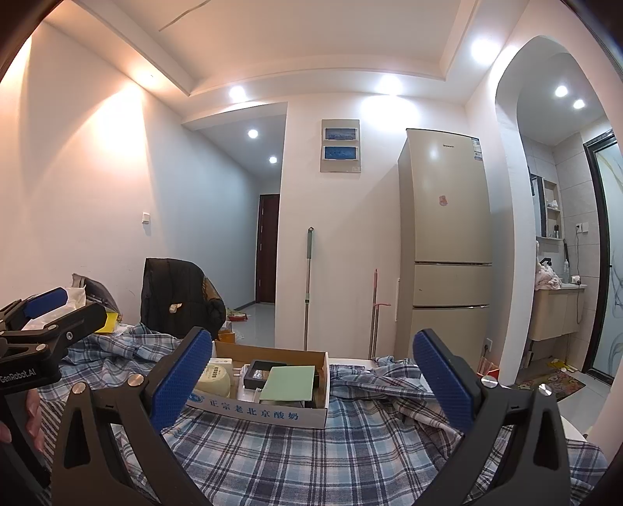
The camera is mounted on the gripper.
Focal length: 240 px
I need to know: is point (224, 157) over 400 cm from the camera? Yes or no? No.
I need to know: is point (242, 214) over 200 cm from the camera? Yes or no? Yes.
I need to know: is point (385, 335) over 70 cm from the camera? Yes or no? Yes.
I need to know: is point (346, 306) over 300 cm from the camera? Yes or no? No.
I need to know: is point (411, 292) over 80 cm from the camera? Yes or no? Yes.
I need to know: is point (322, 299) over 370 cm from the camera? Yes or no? No.
